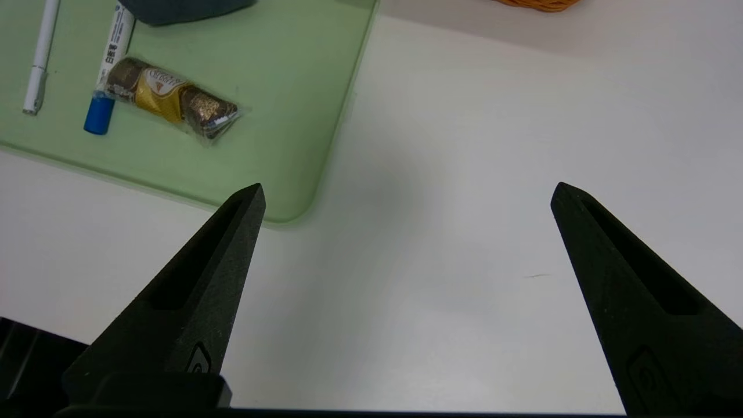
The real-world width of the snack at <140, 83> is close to 4 cm.
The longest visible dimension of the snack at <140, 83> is 12 cm.
